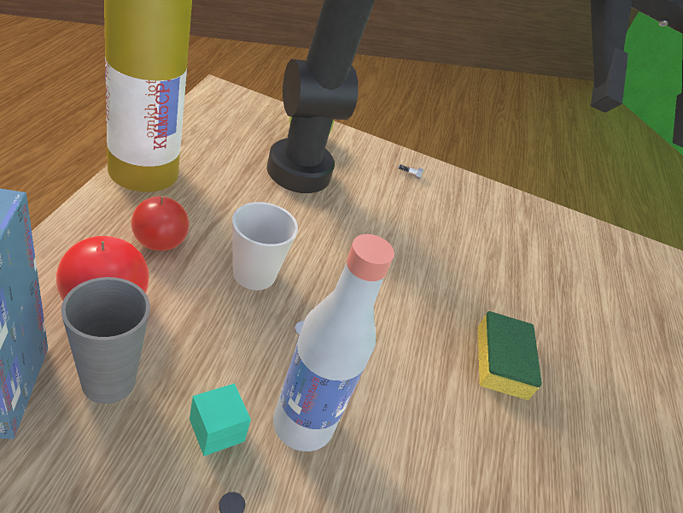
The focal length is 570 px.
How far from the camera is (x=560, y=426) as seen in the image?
625mm

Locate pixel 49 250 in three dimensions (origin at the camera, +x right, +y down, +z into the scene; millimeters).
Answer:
(-315, -6, 619)

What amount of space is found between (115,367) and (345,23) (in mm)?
437

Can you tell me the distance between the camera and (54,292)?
1.909 feet

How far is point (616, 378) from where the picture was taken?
70.1cm

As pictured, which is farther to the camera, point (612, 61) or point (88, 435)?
point (88, 435)

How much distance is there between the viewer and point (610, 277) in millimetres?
852

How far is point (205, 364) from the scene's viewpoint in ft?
1.86

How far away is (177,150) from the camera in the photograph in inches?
28.35

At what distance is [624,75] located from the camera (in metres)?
0.30

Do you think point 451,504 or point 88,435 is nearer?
point 88,435

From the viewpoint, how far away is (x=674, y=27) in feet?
1.16

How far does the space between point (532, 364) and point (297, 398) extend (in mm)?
293

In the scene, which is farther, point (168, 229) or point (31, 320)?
point (168, 229)

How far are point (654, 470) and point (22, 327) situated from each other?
2.076ft

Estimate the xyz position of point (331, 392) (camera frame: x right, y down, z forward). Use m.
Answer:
(-0.008, 0.110, 0.463)

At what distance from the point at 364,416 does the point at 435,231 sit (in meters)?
0.34
